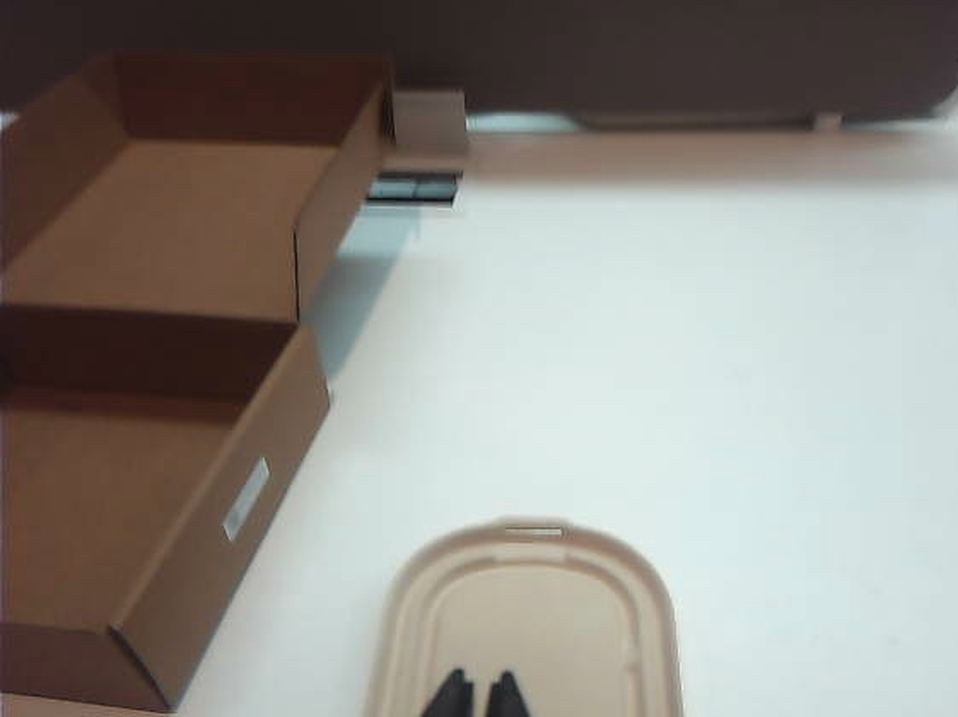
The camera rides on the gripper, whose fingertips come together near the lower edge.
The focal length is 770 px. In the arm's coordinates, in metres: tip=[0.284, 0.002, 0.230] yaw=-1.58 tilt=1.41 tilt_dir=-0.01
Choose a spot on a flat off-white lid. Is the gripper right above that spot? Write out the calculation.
Flat off-white lid: pixel (531, 668)
Going straight down, the gripper lands: below the picture
Offset right in the picture ≈ -0.007 m
Offset up in the picture ≈ 0.125 m
Picture right, in the arm's axes = (cos(yaw), sin(yaw)) = (cos(-1.58), sin(-1.58)) = (-0.009, -1.000)
Picture up, in the arm's axes = (-sin(yaw), cos(yaw)) = (1.000, -0.009)
Move = offset right · picture right + offset up · picture up = -0.007 · (-0.009, -1.000) + 0.125 · (1.000, -0.009) = (0.125, 0.006) m
New position = tip + move = (0.284, 0.002) + (0.125, 0.006) = (0.409, 0.008) m
Distance to move = √(0.125² + 0.006²) = 0.125 m
Lined up (within 0.02 m)? 0.125 ≥ 0.02, so no
